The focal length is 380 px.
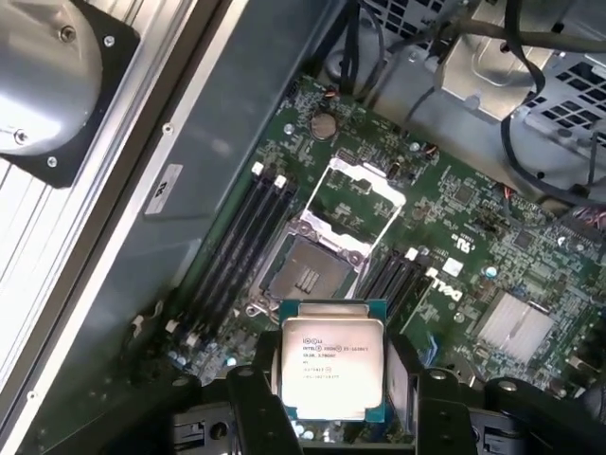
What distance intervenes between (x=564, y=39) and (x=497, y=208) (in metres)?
0.139

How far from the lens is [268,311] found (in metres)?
0.307

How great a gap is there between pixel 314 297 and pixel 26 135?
0.897 ft

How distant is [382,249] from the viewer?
0.982ft

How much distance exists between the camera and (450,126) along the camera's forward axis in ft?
0.992

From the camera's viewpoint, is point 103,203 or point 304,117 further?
point 304,117

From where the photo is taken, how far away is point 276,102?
0.296 m

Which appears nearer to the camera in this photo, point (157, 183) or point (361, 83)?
point (157, 183)

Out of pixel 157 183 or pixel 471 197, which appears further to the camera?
pixel 471 197

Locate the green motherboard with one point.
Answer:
[473, 204]

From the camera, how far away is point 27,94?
27.5 centimetres

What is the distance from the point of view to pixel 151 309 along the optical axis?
293mm

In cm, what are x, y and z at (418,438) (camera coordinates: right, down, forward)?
(2.5, 4.4, 8.0)

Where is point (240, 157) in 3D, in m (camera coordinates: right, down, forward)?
(-0.049, -0.057, 0.287)

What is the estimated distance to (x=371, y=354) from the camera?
154mm

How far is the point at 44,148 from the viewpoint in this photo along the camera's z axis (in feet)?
1.064

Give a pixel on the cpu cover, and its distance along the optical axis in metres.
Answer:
[370,178], 0.295 metres

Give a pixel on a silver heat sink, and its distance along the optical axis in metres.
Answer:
[510, 327], 0.285 metres

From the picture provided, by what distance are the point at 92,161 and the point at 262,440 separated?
13.30 inches
